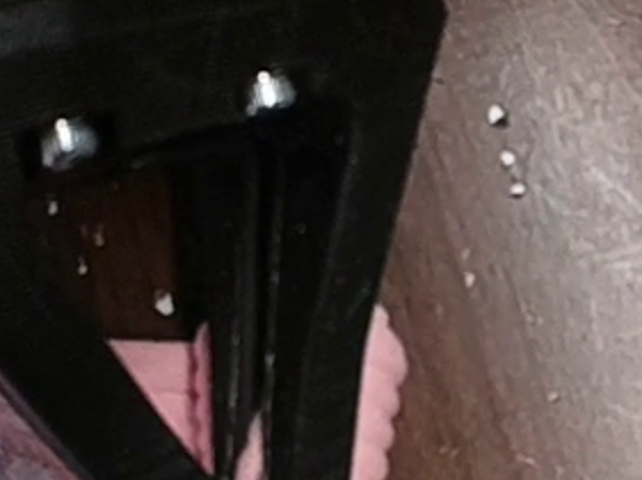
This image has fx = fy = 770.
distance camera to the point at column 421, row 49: 8.5 cm
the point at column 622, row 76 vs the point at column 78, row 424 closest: the point at column 78, row 424
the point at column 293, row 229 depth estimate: 9.0 cm
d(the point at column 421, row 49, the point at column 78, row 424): 5.4 cm
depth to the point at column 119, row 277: 13.0 cm
